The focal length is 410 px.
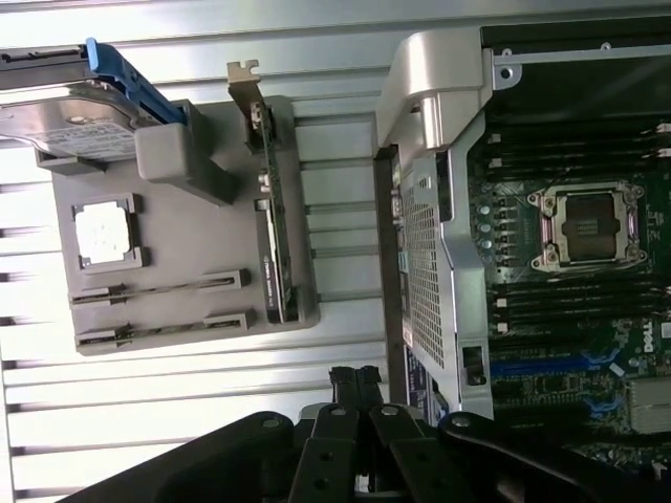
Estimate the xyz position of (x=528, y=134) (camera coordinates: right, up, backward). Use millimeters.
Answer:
(166, 104, -350)

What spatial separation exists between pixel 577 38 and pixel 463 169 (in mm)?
82

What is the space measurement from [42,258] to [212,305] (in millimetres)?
163

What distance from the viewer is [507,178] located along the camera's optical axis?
352mm

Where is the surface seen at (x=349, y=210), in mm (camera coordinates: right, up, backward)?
(14, 42, -370)

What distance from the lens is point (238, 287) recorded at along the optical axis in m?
0.342

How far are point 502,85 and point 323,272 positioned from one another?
21.5 cm

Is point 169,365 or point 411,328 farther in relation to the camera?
point 169,365

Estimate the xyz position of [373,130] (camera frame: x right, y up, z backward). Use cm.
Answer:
(3.2, 10.4, -33.9)

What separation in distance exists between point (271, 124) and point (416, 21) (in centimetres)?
17.1

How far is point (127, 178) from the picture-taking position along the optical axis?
35.9 cm

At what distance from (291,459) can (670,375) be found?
40.5 cm

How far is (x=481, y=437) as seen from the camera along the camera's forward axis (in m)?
0.094

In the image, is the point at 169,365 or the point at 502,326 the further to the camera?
the point at 169,365

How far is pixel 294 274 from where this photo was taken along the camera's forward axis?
1.187 feet

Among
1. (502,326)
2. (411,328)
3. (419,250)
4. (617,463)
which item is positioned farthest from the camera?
(617,463)

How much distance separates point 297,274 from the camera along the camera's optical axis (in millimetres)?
363

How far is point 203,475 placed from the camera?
0.270 feet

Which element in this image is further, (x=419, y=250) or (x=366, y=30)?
(x=366, y=30)

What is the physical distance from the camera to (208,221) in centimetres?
36.1

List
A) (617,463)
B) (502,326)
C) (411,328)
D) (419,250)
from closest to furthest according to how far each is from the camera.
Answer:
(419,250) → (411,328) → (502,326) → (617,463)

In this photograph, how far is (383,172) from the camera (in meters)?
0.352

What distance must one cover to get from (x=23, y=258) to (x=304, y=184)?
26.3 cm
